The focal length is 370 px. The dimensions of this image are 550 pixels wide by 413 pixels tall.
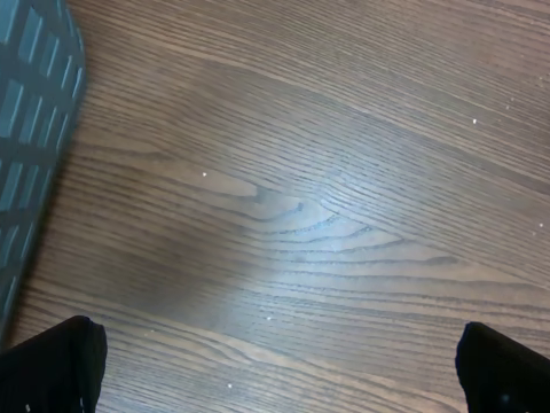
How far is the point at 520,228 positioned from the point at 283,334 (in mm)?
234

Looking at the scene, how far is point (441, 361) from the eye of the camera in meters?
0.33

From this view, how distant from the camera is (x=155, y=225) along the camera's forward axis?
29.3cm

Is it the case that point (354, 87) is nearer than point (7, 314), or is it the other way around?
point (7, 314)

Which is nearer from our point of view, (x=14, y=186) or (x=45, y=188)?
(x=14, y=186)

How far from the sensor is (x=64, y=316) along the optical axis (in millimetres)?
284

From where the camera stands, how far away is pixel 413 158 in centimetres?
32.1

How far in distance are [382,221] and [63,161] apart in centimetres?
26.0

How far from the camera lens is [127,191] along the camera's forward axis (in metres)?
0.29

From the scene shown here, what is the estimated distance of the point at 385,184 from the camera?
317 millimetres

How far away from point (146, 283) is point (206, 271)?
1.89 inches

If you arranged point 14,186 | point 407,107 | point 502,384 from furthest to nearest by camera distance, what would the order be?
point 407,107, point 14,186, point 502,384

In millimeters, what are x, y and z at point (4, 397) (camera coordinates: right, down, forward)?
(-47, 33, 65)

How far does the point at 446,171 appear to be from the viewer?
1.065 ft

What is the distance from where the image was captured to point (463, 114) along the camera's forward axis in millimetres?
326

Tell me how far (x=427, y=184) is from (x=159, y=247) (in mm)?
231

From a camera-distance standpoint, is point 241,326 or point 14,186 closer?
point 14,186

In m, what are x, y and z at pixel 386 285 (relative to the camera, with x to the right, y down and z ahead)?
(0.096, 0.067, 0.318)

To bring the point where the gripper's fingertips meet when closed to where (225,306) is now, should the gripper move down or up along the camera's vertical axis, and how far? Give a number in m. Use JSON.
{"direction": "down", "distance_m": 0.047}

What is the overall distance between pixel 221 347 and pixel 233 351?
10 millimetres

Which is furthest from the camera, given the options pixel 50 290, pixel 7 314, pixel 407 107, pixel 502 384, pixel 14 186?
pixel 407 107

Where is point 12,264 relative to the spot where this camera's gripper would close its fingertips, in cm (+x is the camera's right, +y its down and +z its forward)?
(-16.3, 0.2, 13.5)

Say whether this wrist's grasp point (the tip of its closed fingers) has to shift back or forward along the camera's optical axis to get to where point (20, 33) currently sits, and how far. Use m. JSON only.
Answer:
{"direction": "forward", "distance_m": 0.069}

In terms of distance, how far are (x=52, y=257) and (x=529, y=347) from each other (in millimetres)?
418

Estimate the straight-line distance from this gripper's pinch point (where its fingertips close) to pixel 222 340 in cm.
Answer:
22.2

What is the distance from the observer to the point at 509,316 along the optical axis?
0.33 meters

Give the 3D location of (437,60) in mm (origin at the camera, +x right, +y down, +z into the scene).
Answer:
(142, -128, 323)
